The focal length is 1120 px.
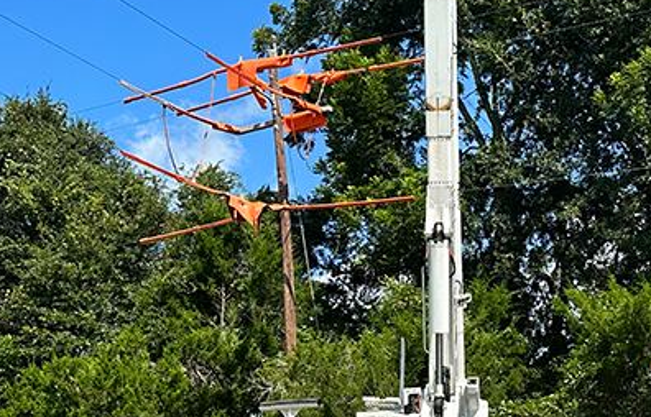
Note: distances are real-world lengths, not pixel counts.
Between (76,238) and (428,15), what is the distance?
83.8 ft

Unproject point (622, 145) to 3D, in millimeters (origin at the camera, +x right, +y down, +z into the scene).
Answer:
(8601, -1830, 32538)

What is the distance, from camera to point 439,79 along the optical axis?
15.6 metres

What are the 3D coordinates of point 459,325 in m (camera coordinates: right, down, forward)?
(1.79, 1.57, 14.90)

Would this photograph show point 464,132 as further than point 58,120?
No

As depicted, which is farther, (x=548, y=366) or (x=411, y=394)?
(x=548, y=366)

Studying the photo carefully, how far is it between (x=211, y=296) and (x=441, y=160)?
15.5 metres

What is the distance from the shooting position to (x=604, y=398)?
22.5 meters

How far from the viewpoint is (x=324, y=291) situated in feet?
120

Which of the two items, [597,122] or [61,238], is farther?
[61,238]

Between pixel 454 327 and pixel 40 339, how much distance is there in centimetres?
2508

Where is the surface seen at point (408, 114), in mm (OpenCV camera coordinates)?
(2623, -2977, 35578)

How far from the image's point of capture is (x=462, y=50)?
1367 inches

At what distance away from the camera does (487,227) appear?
109 ft

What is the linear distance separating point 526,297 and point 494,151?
4.51 meters

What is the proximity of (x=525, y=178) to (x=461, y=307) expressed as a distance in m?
18.5

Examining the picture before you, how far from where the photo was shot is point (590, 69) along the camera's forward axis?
109 ft

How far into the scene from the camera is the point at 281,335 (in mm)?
30129

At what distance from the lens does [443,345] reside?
1437 cm

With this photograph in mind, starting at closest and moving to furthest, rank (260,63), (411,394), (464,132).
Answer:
(411,394)
(260,63)
(464,132)

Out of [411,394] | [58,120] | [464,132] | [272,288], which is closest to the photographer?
[411,394]

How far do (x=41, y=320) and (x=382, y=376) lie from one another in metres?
18.3

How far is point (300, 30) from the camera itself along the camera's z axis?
38.8 meters
